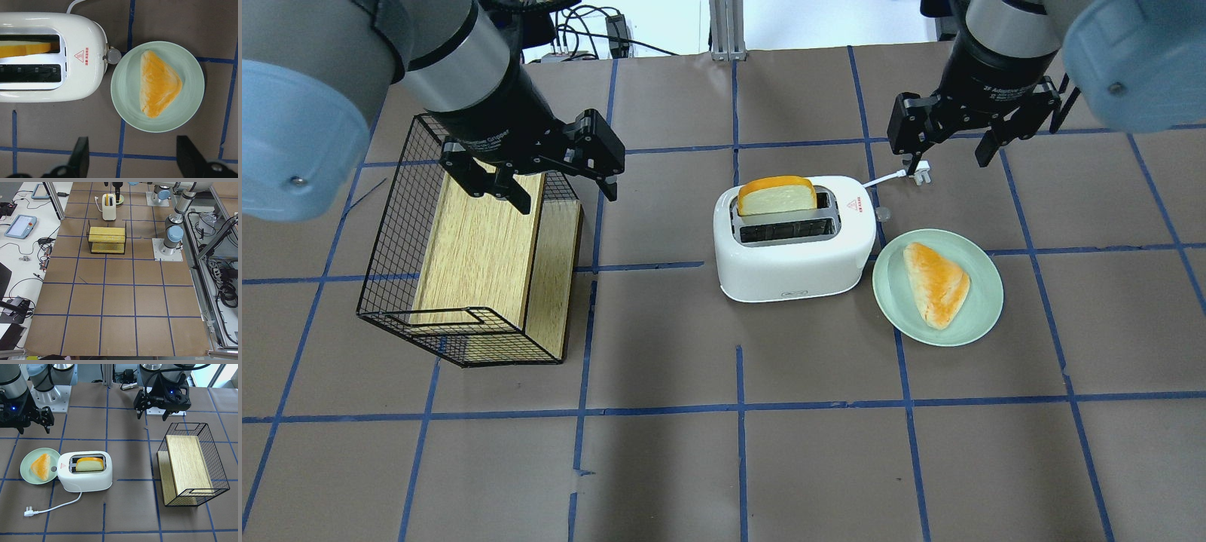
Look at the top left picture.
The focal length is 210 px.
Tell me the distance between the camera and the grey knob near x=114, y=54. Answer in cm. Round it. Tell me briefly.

About 31 centimetres.

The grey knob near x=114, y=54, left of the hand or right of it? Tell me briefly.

It's left for the grey knob near x=114, y=54.

